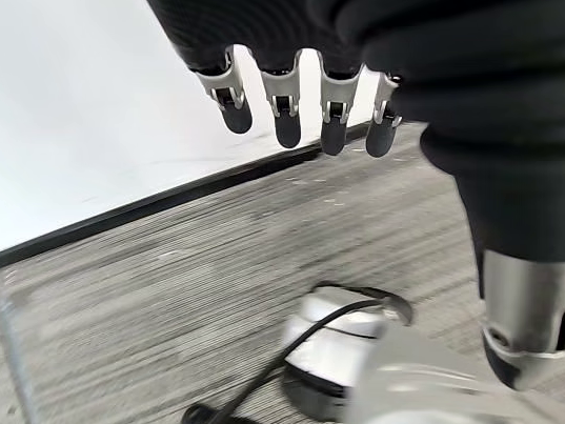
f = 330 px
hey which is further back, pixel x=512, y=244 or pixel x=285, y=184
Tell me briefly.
Looks like pixel x=285, y=184.
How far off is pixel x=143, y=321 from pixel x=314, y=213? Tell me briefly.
Roughly 367 mm.
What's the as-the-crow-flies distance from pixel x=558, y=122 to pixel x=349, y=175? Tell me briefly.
Close to 588 mm.
